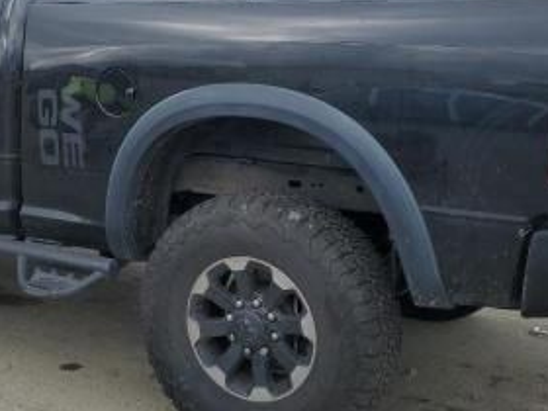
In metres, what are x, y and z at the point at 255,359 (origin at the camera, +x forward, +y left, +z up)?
(2.98, 0.06, -0.47)

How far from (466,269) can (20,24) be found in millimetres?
1727

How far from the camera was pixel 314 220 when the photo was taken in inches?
114

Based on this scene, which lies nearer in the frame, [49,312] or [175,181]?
[175,181]

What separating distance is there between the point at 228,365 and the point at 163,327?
0.24 metres

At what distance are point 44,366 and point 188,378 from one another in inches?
33.1

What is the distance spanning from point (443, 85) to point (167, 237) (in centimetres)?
99

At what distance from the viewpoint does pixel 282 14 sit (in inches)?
113

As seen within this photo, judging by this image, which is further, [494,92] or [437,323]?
[437,323]

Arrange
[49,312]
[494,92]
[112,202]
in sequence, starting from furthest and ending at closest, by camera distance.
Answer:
[49,312] > [112,202] > [494,92]

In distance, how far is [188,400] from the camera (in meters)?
3.07

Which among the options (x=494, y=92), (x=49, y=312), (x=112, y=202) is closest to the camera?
(x=494, y=92)

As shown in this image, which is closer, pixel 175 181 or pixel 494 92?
pixel 494 92

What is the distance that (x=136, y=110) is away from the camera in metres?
3.11

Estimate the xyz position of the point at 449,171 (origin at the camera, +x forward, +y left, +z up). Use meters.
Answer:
(2.71, -0.48, 0.10)

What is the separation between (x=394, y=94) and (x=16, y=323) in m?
2.15

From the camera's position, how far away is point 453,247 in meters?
2.76

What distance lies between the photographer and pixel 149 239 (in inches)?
130

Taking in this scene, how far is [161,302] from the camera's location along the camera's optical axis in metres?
3.06

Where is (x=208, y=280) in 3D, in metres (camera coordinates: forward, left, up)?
(3.00, 0.21, -0.23)

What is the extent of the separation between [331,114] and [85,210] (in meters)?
1.01

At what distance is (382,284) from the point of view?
2.90 metres

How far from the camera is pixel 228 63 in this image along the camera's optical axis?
2930 millimetres
